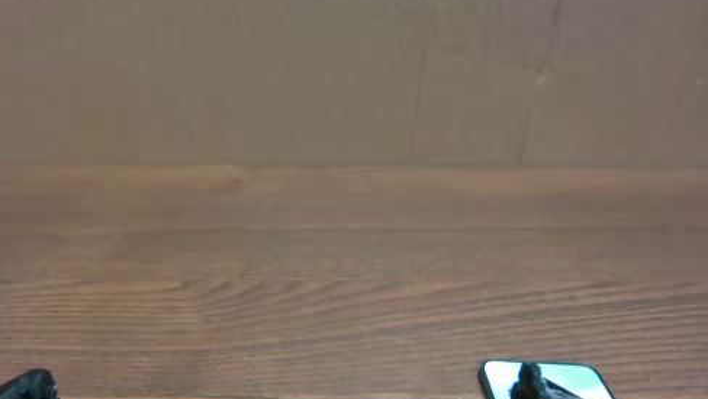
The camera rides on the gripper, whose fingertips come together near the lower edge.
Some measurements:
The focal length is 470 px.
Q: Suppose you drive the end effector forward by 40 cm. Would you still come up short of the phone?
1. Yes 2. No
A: 2
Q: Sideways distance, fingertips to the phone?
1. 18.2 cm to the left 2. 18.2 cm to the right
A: 2
